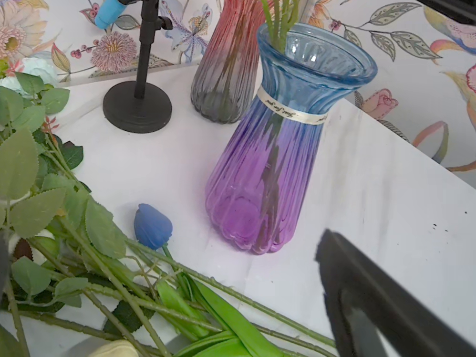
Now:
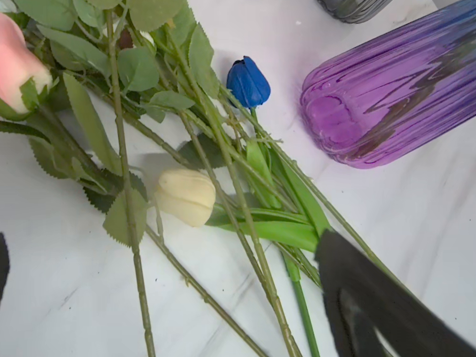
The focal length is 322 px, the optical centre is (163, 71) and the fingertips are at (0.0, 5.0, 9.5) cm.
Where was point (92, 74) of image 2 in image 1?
out of view
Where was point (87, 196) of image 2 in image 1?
out of view
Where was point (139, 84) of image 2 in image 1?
[37, 287]
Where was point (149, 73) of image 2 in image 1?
[39, 274]
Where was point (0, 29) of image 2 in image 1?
out of view
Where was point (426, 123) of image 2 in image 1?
[286, 192]
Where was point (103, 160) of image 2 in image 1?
out of view
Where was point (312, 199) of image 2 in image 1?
[230, 309]
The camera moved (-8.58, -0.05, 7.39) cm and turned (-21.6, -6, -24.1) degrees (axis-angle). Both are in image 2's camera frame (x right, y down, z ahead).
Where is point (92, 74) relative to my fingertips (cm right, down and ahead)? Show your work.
Same point in image 1: out of view, so can't triangulate
Depth by eye ≈ 22.1 cm
Right of the camera = (x - centre x) · depth / focal length = (92 - 163) · 22.1 / 322 = -4.9 cm
Down from the camera = (y - centre y) · depth / focal length = (74 - 71) · 22.1 / 322 = 0.2 cm
Offset = (right, down, depth) - fingertips = (-4.9, 0.2, 22.1) - (0.0, 5.0, 9.5) = (-4.9, -4.8, 12.6) cm
Would closing now pinch that exact spot? no
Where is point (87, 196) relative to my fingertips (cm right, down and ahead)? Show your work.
Same point in image 1: out of view, so can't triangulate
Depth by eye ≈ 21.3 cm
Right of the camera ≈ -5.0 cm
Down from the camera ≈ 7.8 cm
Offset = (right, down, depth) - fingertips = (-5.0, 7.8, 21.3) - (0.0, 5.0, 9.5) = (-5.0, 2.8, 11.8) cm
Would closing now pinch that exact spot? no
